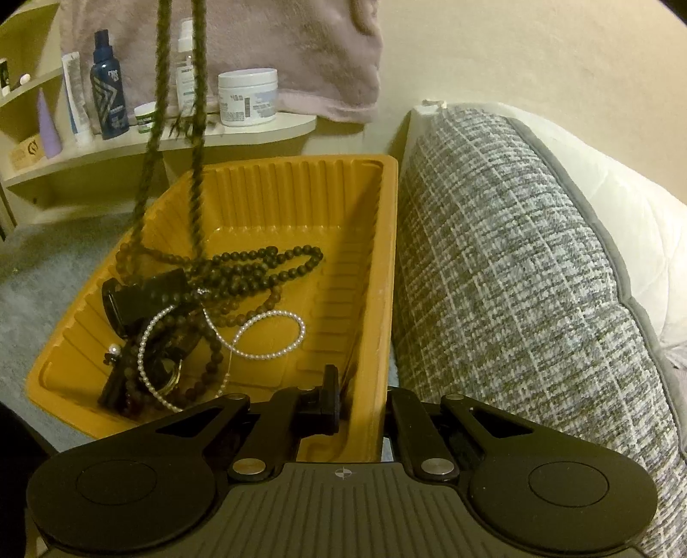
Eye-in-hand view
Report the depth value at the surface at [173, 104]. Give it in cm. around 28.9 cm
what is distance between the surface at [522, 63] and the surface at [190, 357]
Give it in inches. around 19.1 in
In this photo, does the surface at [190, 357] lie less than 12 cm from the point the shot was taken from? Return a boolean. false
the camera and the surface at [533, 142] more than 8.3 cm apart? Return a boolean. true
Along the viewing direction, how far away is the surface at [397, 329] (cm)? around 21.9 cm
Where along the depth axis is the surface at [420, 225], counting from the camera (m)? around 0.218 m
